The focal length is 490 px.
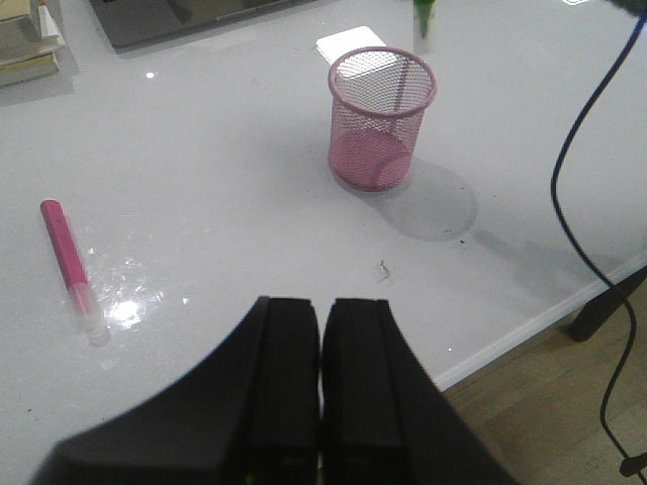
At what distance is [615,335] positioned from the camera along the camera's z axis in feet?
3.83

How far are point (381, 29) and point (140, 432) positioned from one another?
61.8 cm

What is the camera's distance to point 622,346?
1.15m

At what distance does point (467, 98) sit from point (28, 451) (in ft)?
1.64

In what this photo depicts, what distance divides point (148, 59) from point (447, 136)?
34.7 cm

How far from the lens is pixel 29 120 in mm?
505

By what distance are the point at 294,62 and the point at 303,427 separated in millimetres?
543

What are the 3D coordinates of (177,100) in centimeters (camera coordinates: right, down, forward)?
(-15.6, -12.7, 52.9)

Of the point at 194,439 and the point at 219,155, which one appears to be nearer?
the point at 194,439

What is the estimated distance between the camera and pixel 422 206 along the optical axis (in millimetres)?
453

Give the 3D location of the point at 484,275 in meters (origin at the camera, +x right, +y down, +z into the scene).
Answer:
(0.133, 0.046, 0.413)

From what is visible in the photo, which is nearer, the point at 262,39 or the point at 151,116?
the point at 151,116

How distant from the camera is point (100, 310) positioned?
15.17 inches

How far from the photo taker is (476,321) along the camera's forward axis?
0.39 meters

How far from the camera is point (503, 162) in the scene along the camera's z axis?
490mm

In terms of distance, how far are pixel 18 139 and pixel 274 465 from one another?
1.709ft

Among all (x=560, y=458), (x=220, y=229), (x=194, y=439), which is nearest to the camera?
(x=194, y=439)

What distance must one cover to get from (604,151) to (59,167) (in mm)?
531

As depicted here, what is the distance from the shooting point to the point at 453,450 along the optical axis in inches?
2.75

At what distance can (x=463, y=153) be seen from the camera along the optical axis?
0.49 metres

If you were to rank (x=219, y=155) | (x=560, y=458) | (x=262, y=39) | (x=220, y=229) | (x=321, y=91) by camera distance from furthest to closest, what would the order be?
(x=560, y=458) → (x=262, y=39) → (x=321, y=91) → (x=219, y=155) → (x=220, y=229)

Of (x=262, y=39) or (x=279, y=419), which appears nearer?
(x=279, y=419)

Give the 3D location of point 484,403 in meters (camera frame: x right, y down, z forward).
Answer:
(0.344, 0.394, 1.070)
